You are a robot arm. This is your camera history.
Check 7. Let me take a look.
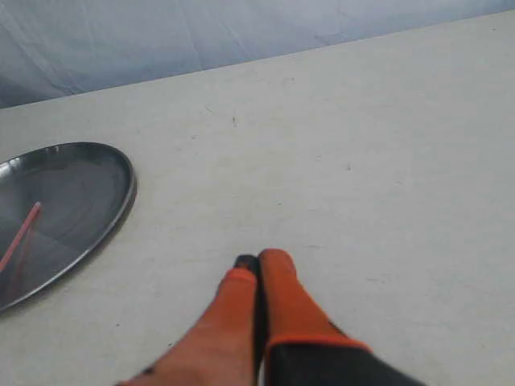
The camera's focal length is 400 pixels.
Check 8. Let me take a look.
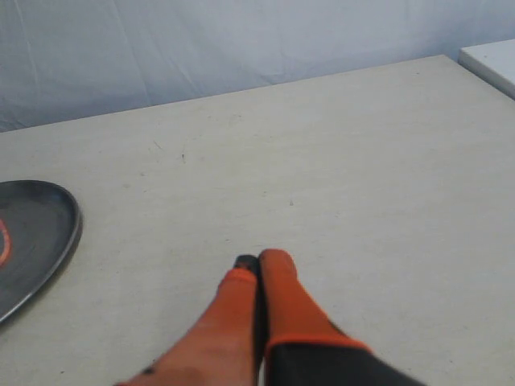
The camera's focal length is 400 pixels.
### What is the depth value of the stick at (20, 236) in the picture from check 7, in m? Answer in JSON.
{"result_m": 0.404}

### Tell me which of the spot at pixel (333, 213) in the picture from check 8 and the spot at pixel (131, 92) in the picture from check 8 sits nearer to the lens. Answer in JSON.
{"result": "spot at pixel (333, 213) in the picture from check 8"}

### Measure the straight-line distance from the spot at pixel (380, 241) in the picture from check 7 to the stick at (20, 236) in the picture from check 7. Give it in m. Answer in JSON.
{"result_m": 0.347}

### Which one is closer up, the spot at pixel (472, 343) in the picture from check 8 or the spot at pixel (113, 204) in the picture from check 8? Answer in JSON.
{"result": "spot at pixel (472, 343) in the picture from check 8"}

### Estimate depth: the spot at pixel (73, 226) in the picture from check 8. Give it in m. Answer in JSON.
{"result_m": 0.420}

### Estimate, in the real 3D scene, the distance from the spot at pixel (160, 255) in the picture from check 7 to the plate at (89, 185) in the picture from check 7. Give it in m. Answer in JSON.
{"result_m": 0.152}

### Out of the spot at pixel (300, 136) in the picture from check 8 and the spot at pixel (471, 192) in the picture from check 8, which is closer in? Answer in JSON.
{"result": "spot at pixel (471, 192) in the picture from check 8"}

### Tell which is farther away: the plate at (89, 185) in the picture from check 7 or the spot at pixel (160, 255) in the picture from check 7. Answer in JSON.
{"result": "plate at (89, 185) in the picture from check 7"}

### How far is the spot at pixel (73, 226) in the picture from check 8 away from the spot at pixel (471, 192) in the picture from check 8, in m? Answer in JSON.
{"result_m": 0.408}

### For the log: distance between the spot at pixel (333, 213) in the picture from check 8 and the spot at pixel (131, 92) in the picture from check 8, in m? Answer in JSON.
{"result_m": 0.443}

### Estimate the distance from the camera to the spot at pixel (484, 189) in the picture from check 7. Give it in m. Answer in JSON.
{"result_m": 0.342}

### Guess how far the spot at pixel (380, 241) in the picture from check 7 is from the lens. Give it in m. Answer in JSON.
{"result_m": 0.320}

